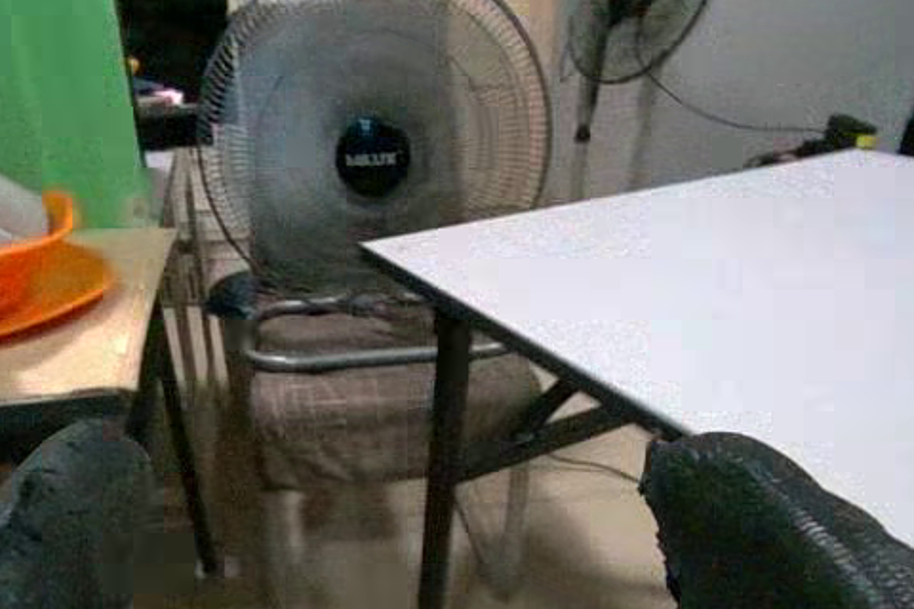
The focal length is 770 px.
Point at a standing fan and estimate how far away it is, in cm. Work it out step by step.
Pixel: (376, 136)
Endpoints: (208, 199), (523, 28)
Size in pixels = sqrt((523 - 208)^2 + (199 - 28)^2) = 358 px
True size: about 42.8 cm
Distance = focal length * true size / size in pixels = 770 * 42.8 / 358 = 92.1 cm
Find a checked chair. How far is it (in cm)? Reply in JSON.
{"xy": [385, 402], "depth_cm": 92.5}
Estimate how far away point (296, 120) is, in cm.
91.4
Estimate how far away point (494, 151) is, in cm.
93.0
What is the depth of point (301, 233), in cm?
97.6
